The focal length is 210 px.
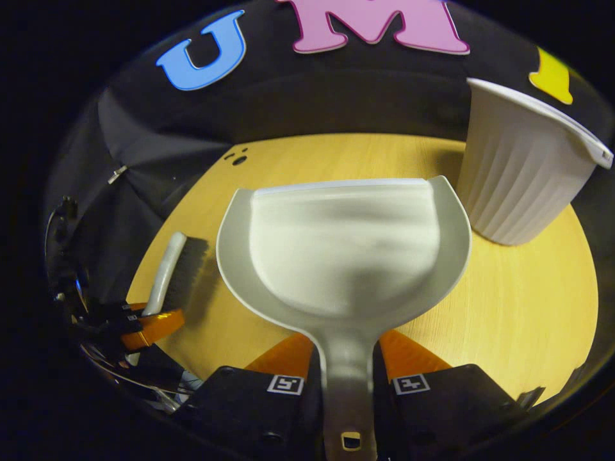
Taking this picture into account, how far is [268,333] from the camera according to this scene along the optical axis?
16.6 centimetres

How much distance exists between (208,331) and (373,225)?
0.696 feet

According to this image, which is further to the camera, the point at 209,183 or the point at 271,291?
the point at 209,183

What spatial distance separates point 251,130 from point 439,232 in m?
0.43

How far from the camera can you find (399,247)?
5.93 inches

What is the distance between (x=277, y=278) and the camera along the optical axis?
0.17 metres

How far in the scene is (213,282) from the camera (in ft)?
0.72

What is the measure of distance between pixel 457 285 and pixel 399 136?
30.5cm

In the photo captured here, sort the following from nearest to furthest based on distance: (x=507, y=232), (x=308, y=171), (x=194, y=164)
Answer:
(x=507, y=232) < (x=308, y=171) < (x=194, y=164)

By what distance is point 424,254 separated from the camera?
5.57 inches

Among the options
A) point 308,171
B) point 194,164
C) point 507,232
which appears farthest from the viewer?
point 194,164

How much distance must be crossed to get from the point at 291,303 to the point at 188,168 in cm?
53.0

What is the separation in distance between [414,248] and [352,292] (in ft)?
0.21

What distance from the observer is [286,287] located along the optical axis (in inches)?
6.27

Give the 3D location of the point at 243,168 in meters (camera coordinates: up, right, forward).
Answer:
(0.135, -0.128, 0.367)

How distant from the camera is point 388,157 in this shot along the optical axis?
271mm

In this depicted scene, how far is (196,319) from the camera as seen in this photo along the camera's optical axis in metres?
0.19

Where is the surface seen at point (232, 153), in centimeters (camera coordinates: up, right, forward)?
(20.7, -18.9, 44.0)

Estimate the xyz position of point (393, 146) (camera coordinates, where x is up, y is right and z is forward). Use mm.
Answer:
(159, 133, 288)

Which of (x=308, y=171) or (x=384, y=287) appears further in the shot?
(x=308, y=171)

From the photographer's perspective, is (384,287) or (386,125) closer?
(384,287)

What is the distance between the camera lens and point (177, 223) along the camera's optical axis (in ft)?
1.06

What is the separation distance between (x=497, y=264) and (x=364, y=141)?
29.7cm
